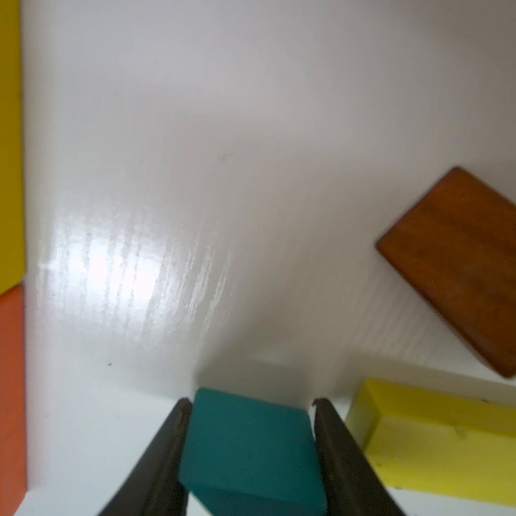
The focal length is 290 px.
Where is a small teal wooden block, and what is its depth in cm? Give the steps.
Location: (248, 470)
Edges: (184, 446), (320, 476)
Size in the image = sqrt((320 - 184)**2 + (476 - 446)**2) = 139 px
Actual size ~ 3.8 cm
Depth = focal length * actual size / size in the image = 290 * 3.8 / 139 = 7.9 cm
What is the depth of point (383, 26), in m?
0.072
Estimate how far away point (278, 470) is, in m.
0.078
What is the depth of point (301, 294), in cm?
9.5
